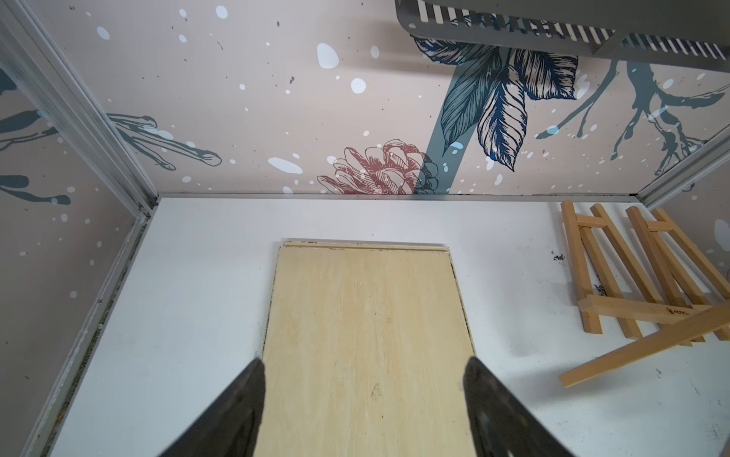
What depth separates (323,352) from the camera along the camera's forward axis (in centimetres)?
34.6

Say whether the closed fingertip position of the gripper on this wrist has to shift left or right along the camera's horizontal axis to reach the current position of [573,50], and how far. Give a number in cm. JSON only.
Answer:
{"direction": "right", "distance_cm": 20.0}

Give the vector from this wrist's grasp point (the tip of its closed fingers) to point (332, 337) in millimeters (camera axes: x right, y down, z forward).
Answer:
(-43, 99, 263)

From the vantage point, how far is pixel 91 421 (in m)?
0.296

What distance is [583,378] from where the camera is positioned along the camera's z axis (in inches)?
13.69

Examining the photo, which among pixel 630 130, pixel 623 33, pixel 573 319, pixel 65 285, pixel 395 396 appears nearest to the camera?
pixel 623 33

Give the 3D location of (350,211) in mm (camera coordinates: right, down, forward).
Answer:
(-26, -23, 517)

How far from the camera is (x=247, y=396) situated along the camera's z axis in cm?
8.0

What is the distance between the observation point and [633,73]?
44.2 cm

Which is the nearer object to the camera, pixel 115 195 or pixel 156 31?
pixel 156 31

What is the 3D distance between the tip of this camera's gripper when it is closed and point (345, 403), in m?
0.274

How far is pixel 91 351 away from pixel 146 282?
0.377 feet

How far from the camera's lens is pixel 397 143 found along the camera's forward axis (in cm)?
49.5

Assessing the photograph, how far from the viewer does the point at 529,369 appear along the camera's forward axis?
1.284 feet

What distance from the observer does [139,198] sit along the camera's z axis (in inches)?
18.53

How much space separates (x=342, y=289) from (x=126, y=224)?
16.65 inches

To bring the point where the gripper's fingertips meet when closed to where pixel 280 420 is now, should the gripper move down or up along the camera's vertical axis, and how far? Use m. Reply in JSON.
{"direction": "down", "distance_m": 0.166}

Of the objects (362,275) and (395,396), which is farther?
(362,275)

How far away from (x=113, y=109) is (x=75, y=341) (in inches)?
12.77

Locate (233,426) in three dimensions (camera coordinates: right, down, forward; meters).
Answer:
(-0.037, 0.054, 0.072)

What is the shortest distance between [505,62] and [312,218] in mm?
407

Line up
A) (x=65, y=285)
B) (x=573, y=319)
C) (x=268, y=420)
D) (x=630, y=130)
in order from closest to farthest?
1. (x=268, y=420)
2. (x=65, y=285)
3. (x=573, y=319)
4. (x=630, y=130)

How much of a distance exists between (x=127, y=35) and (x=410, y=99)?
390 mm

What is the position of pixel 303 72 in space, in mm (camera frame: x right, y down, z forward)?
(-89, -209, 379)

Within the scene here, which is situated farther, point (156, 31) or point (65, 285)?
point (65, 285)

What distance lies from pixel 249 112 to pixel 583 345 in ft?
2.140

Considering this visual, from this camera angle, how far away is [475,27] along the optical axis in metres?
0.223
